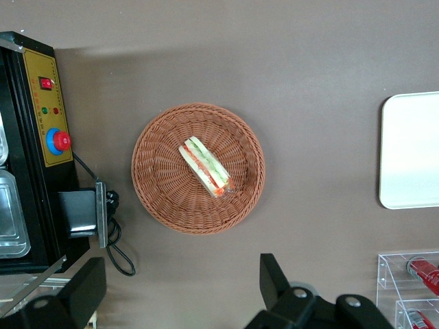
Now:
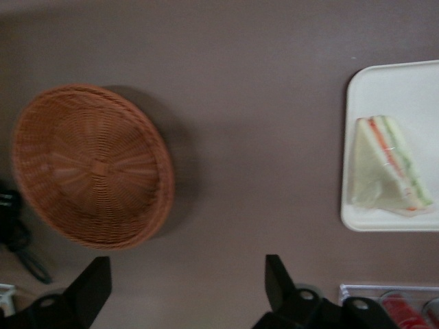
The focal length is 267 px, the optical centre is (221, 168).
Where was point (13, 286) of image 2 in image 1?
hidden
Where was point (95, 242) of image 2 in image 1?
[193, 228]
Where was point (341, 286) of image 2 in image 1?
[379, 255]
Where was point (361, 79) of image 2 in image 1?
[391, 103]
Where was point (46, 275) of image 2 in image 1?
[132, 268]
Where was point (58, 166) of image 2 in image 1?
[161, 168]
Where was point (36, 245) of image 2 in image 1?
[125, 240]
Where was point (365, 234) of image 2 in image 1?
[396, 212]
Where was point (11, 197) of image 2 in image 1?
[112, 195]
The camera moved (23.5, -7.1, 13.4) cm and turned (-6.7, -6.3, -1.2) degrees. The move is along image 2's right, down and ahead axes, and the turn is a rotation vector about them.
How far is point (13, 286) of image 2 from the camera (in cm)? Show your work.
Match in image 1: hidden, so can't triangulate
Depth ~ 63.2 cm
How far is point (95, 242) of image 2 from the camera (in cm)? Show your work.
Match in image 1: (193, 228)
Lens distortion: small
Without the rotation = (193, 228) rotated by (6.7, 6.3, 1.2) degrees = (222, 195)
Shift in x = 222 - 95 = 127 px
Pixels from centre = 222 - 221 = 1 px
Depth = (focal length * move right - pixels from centre * move ahead) / shift = (267 * 23.5 - 1 * 13.4) / 127 = (6274.5 - 13.4) / 127 = 6261.1 / 127 = 49.3 cm
